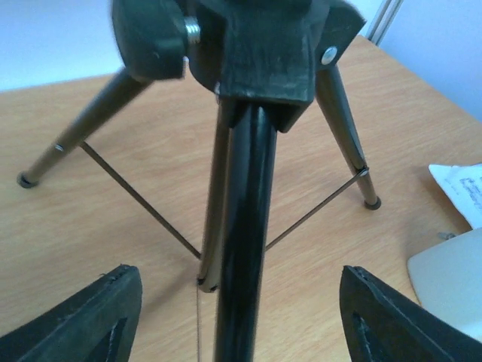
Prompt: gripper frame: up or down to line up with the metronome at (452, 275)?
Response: You'd move down.

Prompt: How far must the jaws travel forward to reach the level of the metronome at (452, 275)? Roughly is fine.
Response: Close to 14 centimeters.

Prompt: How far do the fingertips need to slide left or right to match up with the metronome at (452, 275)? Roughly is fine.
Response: 19 centimeters to the right.

